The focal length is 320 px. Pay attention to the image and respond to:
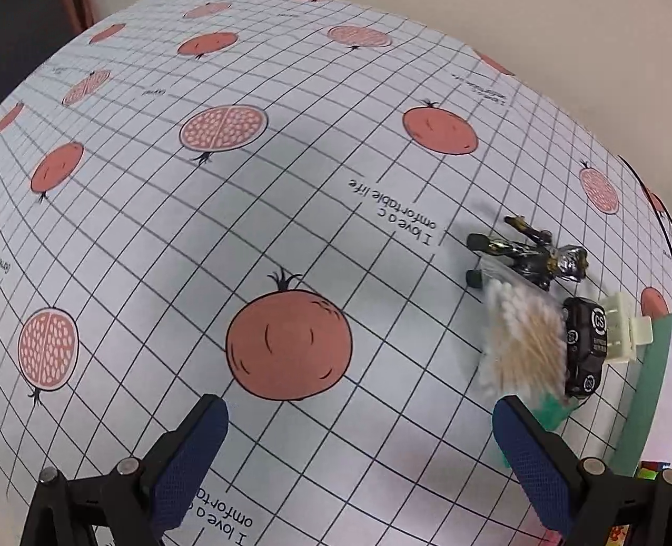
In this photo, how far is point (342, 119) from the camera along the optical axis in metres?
0.24

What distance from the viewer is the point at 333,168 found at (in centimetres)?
21.9

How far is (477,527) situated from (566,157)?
0.35 m

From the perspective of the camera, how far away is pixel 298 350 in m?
0.17

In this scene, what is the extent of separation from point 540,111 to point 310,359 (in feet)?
1.22

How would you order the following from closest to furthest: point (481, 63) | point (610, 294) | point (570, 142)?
1. point (610, 294)
2. point (570, 142)
3. point (481, 63)

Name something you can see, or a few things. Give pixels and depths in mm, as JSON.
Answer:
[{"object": "tablecloth", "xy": [308, 218], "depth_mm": 201}]

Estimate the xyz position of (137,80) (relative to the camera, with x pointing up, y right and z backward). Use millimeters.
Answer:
(215, -218, -257)

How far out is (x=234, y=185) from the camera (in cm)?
20.7

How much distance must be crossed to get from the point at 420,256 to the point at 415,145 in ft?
0.33

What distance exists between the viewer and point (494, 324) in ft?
0.50

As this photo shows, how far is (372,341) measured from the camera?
174 mm

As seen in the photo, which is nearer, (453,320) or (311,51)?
(453,320)

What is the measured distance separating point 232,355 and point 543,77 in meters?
0.50

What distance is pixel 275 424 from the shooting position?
15.3cm

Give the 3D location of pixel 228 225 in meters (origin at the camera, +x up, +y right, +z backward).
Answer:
(0.031, -0.067, -0.195)

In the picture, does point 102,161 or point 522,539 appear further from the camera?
point 102,161

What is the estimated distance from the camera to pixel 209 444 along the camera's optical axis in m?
0.09
